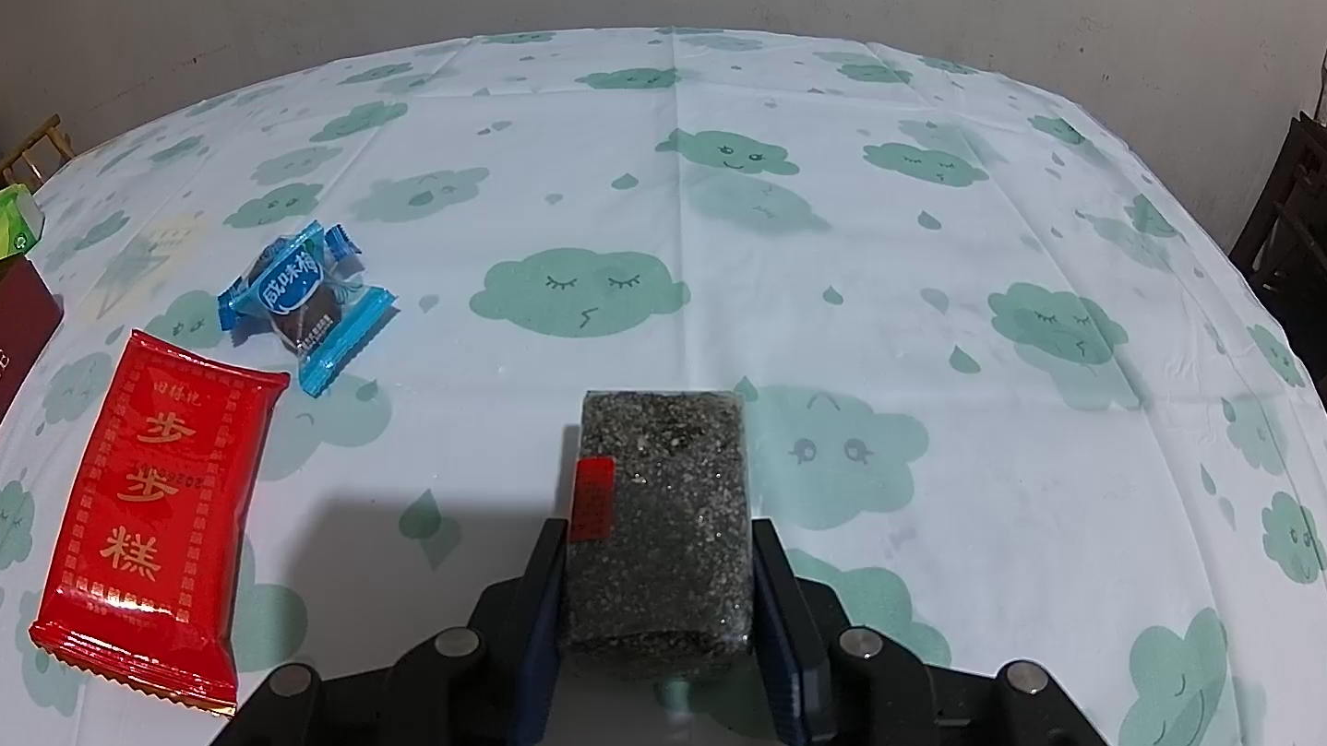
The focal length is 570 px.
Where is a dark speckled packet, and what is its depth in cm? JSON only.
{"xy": [656, 591], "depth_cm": 9.5}
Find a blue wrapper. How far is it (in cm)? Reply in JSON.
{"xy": [297, 287], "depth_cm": 15.2}
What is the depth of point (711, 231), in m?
0.208
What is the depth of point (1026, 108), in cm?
34.7
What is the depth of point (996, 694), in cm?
6.3
